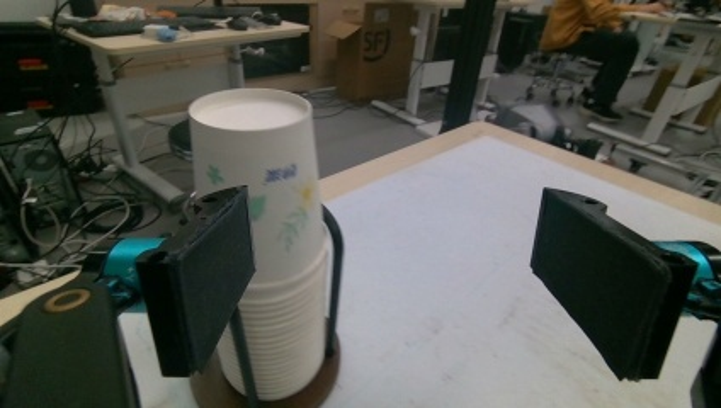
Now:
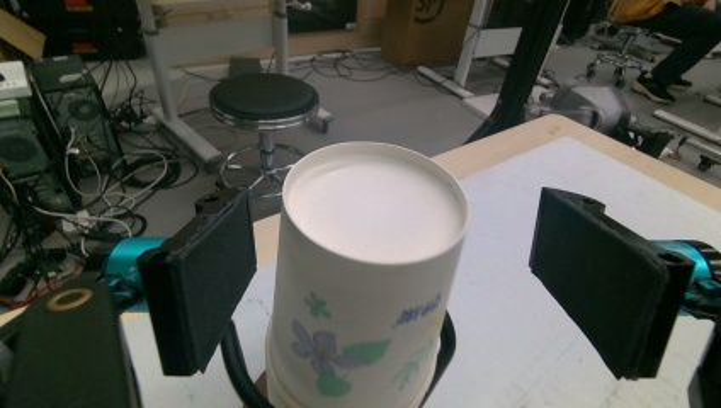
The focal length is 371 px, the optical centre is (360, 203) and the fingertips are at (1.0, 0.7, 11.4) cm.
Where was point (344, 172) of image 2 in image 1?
[238, 109]
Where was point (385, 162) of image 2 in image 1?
[263, 101]
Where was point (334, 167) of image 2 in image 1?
[232, 107]
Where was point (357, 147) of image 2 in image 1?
[249, 95]
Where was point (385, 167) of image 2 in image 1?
[262, 103]
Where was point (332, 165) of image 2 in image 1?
[231, 106]
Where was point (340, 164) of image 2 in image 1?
[233, 102]
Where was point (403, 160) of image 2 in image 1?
[281, 101]
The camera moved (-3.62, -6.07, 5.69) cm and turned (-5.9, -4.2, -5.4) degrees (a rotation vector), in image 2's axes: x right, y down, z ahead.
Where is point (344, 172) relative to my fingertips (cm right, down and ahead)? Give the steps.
Match in image 1: (238, 109)
Lens distortion: small
Without the rotation = (238, 109) rotated by (5.9, 4.2, 5.4) degrees = (275, 59)
Parallax in y = 59 - 172 = -113 px
Pixels from centre = 59 - 203 = -144 px
Depth = (focal length * move down - pixels from centre * move ahead) / parallax = (371 * (-6.07) - (-144) * 5.69) / (-113) = (-2251.97 - (-819.36)) / (-113) = -1432.61 / (-113) = 12.7 cm
Right of the camera = (x - centre x) * depth / focal length = (344 - 360) * 12.7 / 371 = -0.5 cm
Down from the camera = (y - centre y) * depth / focal length = (172 - 203) * 12.7 / 371 = -1.1 cm
Offset = (right, down, depth) - fingertips = (-0.5, -1.1, 12.7) - (1.0, 0.7, 11.4) = (-1.5, -1.8, 1.3) cm
If I closed now, would that point be between the fingertips? no
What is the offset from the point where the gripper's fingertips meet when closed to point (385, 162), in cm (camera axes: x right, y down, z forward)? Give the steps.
Match in image 1: (263, 101)
Lens distortion: small
Without the rotation = (263, 101) rotated by (5.9, 4.2, 5.4) degrees = (301, 53)
Parallax in y = 53 - 162 = -109 px
Pixels from centre = 53 - 203 = -150 px
Depth = (focal length * move down - pixels from centre * move ahead) / parallax = (371 * (-6.07) - (-150) * 5.69) / (-109) = (-2251.97 - (-853.5)) / (-109) = -1398.47 / (-109) = 12.8 cm
Right of the camera = (x - centre x) * depth / focal length = (385 - 360) * 12.8 / 371 = 0.9 cm
Down from the camera = (y - centre y) * depth / focal length = (162 - 203) * 12.8 / 371 = -1.4 cm
Offset = (right, down, depth) - fingertips = (0.9, -1.4, 12.8) - (1.0, 0.7, 11.4) = (-0.1, -2.1, 1.4) cm
If I closed now, would that point be between the fingertips? no
